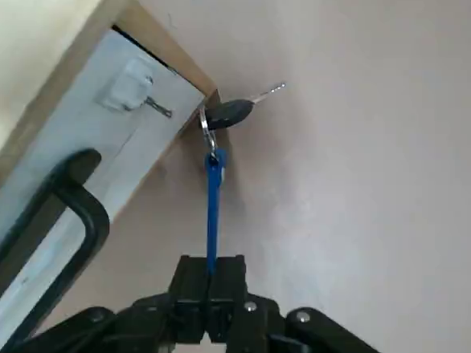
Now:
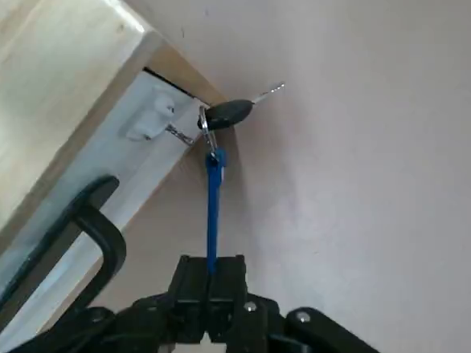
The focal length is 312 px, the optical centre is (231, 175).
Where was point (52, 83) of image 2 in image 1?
[18, 39]
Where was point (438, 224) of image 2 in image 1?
[432, 203]
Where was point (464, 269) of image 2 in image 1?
[460, 248]
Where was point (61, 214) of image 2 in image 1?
[40, 186]
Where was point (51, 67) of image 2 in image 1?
[16, 22]
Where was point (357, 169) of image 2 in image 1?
[348, 150]
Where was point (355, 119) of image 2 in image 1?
[345, 99]
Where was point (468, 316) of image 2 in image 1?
[464, 296]
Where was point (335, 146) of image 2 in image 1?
[326, 127]
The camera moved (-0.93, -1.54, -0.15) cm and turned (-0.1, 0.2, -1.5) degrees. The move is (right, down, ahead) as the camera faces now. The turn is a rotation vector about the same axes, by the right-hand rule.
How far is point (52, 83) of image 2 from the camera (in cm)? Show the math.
Match in image 1: (18, 39)
Lens distortion: small
With the camera's turn undone = (18, 39) rotated by (0.1, -0.2, 1.5) degrees = (20, 32)
Parallax in y = 32 - 83 = -51 px
Pixels from centre = 32 - 175 = -143 px
Depth = (focal length * move down - pixels from centre * move ahead) / parallax = (312 * (-1.54) - (-143) * (-0.15)) / (-51) = (-480.48 - 21.45) / (-51) = -501.93 / (-51) = 9.8 cm
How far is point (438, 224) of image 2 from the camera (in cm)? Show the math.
Match in image 1: (432, 203)
Lens distortion: small
With the camera's turn undone = (432, 203) rotated by (0.1, -0.2, 1.5) degrees = (430, 208)
Parallax in y = 208 - 224 = -16 px
Pixels from centre = 208 - 175 = 33 px
Depth = (focal length * move down - pixels from centre * move ahead) / parallax = (312 * (-1.54) - 33 * (-0.15)) / (-16) = (-480.48 - (-4.95)) / (-16) = -475.53 / (-16) = 29.7 cm
